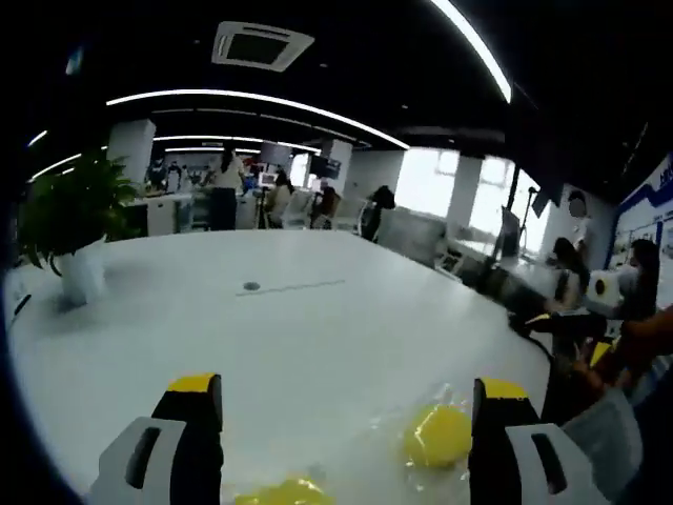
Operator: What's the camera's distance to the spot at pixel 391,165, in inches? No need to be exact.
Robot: Around 201 in
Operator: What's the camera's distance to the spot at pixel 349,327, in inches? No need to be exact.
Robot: Around 16 in
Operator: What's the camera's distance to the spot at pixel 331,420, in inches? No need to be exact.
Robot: Around 9 in
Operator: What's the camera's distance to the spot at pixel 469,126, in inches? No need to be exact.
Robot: Around 112 in
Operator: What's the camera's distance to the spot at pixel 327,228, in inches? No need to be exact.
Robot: Around 114 in
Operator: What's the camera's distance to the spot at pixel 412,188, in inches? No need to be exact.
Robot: Around 189 in
